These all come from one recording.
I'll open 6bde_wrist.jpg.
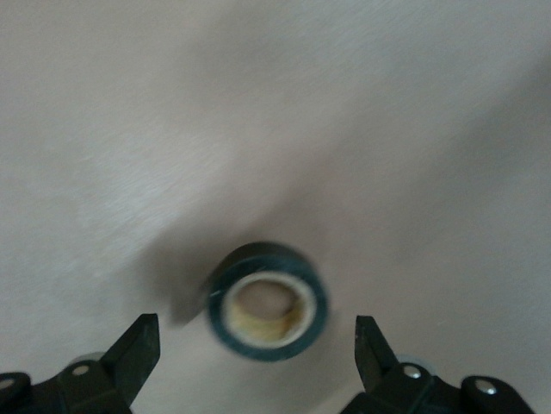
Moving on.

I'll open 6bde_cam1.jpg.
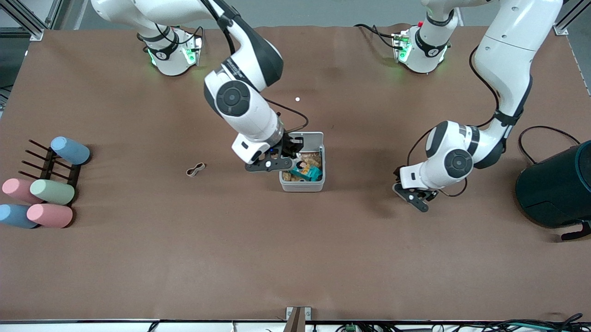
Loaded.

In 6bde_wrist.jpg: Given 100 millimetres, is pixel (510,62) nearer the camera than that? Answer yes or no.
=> no
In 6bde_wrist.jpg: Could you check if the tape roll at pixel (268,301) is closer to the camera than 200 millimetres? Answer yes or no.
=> yes
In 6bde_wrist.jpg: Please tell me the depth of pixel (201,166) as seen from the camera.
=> 145 millimetres, roughly.
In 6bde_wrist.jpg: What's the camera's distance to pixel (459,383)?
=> About 182 millimetres.
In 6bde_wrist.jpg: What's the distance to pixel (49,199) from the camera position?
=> Roughly 143 millimetres.
